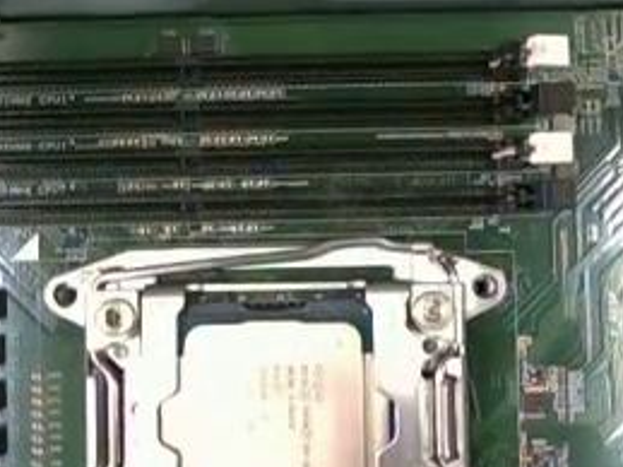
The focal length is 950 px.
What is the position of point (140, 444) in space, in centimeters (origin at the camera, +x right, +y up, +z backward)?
(-3.7, -4.5, -20.8)

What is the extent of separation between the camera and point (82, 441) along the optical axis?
0.215 metres

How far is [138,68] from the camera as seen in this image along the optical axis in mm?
216

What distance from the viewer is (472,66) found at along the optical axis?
0.695ft

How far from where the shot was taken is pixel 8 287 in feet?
0.709

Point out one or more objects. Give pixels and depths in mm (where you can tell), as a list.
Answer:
- thin wire lever (258,251)
- cpu cover (131,417): 209 mm

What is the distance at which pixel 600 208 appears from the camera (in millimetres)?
214

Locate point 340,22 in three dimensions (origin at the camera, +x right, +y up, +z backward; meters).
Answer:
(0.007, 0.048, -0.215)

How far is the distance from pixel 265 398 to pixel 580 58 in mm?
104

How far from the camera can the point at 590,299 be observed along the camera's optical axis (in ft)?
0.701

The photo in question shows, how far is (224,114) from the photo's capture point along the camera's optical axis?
0.704 feet

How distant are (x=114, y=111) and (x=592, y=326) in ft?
0.388

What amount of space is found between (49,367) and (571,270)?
0.119 meters

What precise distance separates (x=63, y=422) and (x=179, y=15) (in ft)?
0.314

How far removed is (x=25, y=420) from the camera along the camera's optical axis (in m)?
0.215
